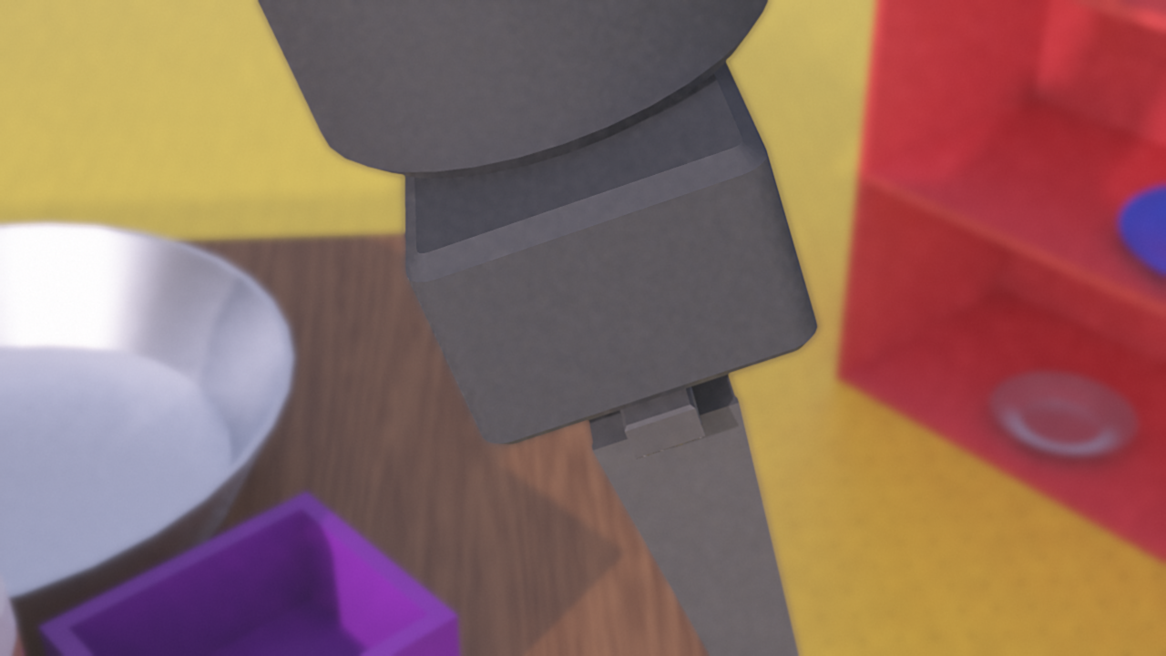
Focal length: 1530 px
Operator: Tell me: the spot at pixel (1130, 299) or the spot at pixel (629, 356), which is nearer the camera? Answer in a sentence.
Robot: It's the spot at pixel (629, 356).
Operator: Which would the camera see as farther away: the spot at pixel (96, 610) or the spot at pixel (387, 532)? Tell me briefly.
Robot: Farther: the spot at pixel (387, 532)
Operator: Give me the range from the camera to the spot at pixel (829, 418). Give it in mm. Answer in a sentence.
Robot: It's about 1689 mm away.
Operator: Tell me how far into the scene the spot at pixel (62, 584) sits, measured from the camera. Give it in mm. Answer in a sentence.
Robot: The spot at pixel (62, 584) sits about 454 mm away.
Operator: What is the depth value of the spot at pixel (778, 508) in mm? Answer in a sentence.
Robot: The camera is 1557 mm from the spot at pixel (778, 508).
